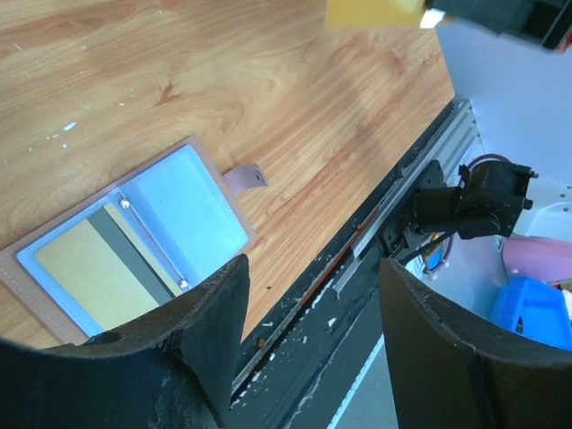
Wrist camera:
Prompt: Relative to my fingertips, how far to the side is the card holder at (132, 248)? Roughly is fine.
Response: left: 12 cm

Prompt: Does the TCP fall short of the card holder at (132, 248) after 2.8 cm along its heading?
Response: yep

